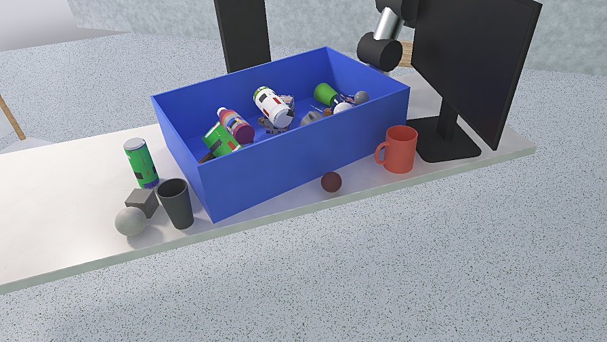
What is the Euclidean distance between the mug @ [398, 150] and the cube @ [143, 201] in millimetres?
Approximately 635 millimetres.

From where this photo was taken, how far away is the bottle @ [236, 125] in millimetres?
Approximately 961 millimetres.

From the camera's point of view, which is nearer: the cup @ [324, 93] or the mug @ [398, 150]?
The mug.

